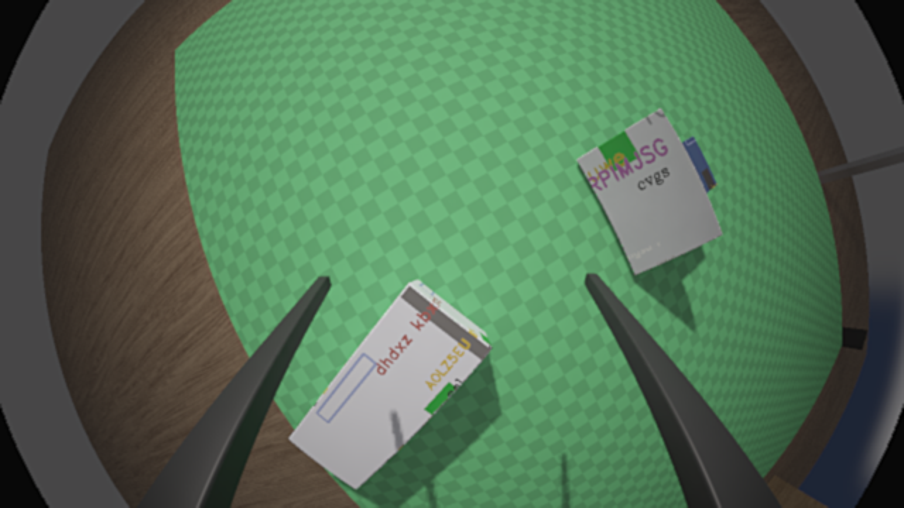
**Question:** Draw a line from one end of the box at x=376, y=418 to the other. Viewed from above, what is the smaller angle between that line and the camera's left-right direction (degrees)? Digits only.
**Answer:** 51

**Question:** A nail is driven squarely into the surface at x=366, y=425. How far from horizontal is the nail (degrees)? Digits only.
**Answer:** 90

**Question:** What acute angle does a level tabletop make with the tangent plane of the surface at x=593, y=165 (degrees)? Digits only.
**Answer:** 42

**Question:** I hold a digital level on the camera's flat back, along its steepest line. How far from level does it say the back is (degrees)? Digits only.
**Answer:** 3

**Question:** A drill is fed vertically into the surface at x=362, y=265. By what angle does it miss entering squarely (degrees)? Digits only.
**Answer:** 0

